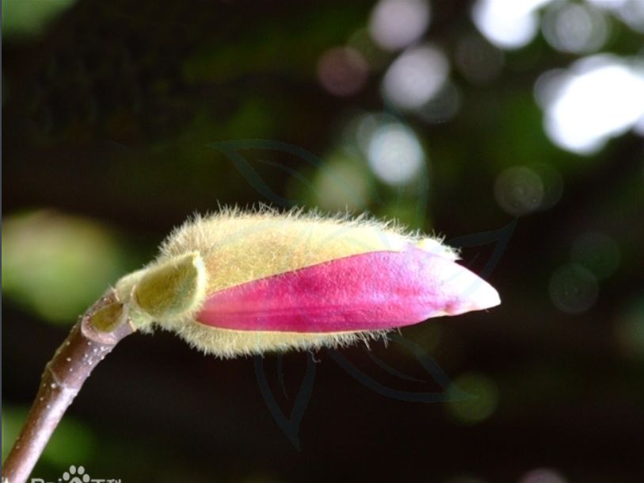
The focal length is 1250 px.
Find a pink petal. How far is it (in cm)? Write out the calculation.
Position in the image: (351, 294)
Edges: (199, 313), (486, 282)
Span in the image = sqrt((486 - 199)^2 + (313 - 282)^2) = 289 px
Physical span ≈ 3.5 cm
Distance from the camera = focal length * physical span / span in the image = 1250 * 3.5 / 289 = 15.1 cm
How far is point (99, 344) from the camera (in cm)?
15.6
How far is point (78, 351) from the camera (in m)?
0.156
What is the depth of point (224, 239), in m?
0.153
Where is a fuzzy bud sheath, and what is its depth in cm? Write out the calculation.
Position in the image: (296, 282)
Edges: (119, 285), (486, 282)
Span in the image = sqrt((486 - 119)^2 + (285 - 282)^2) = 367 px
Physical span ≈ 4.4 cm
Distance from the camera = focal length * physical span / span in the image = 1250 * 4.4 / 367 = 15.0 cm
